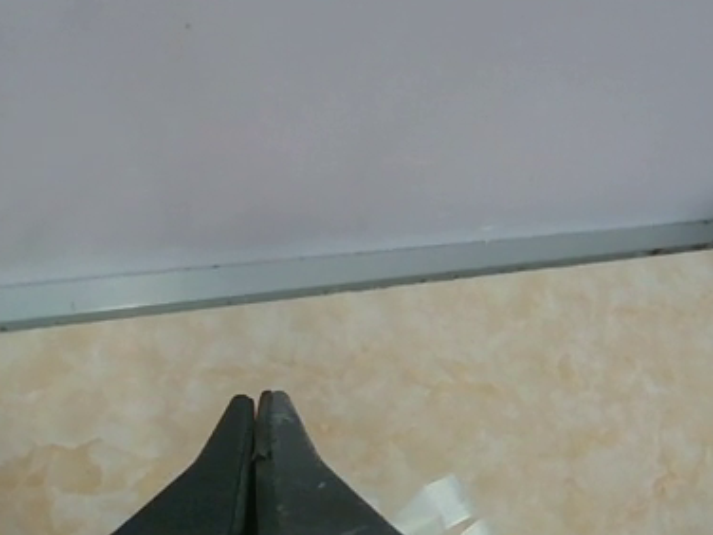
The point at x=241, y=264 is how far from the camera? Around 52.6 centimeters
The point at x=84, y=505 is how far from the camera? Around 39.8 centimeters
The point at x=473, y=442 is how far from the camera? Around 53.8 centimeters
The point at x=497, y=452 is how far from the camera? Around 54.5 centimeters
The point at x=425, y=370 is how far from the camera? Around 54.7 centimeters
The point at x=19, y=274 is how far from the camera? Around 44.4 centimeters
